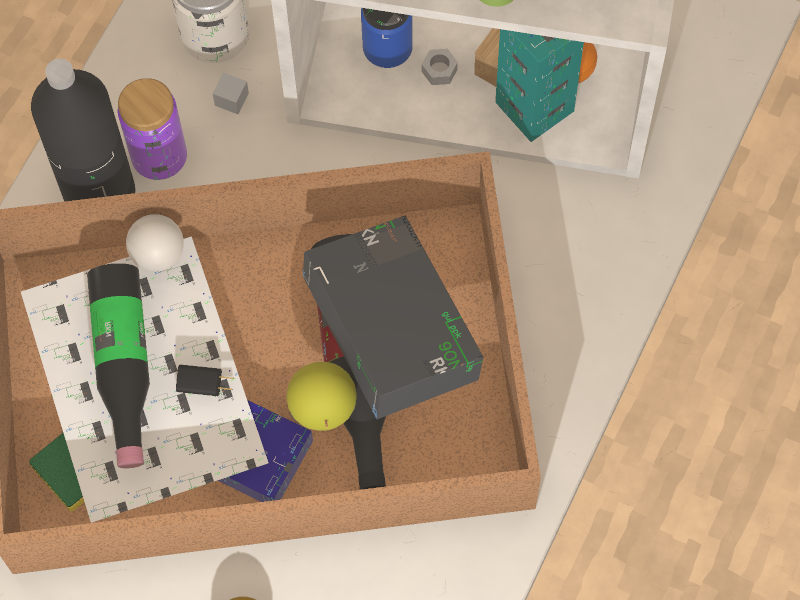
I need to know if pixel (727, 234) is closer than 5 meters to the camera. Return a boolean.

true

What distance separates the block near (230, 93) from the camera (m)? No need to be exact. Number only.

2.6

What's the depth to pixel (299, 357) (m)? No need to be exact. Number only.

2.5

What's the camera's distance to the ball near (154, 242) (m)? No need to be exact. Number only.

2.5

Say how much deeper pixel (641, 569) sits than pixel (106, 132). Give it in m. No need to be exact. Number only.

0.7

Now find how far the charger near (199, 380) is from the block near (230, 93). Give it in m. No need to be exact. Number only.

0.4

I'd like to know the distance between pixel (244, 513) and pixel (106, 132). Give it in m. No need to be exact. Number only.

0.5

